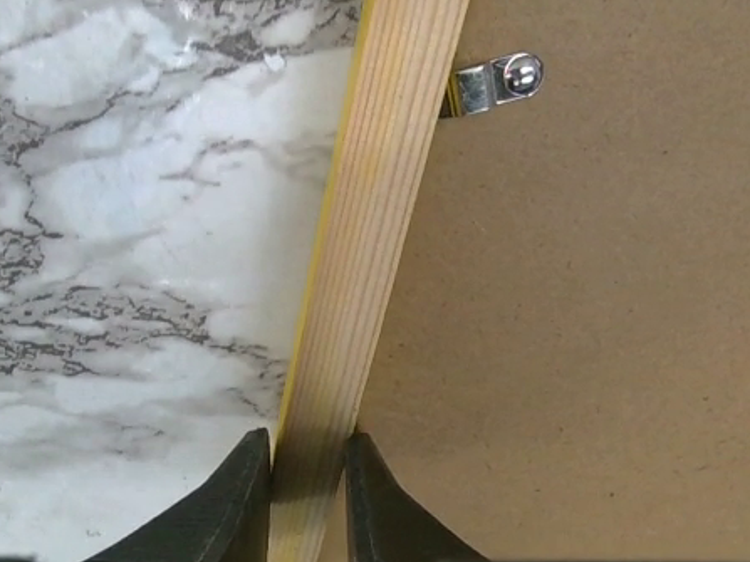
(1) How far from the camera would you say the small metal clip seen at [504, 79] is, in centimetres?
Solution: 11.4 centimetres
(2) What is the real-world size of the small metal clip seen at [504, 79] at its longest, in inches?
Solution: 0.7 inches
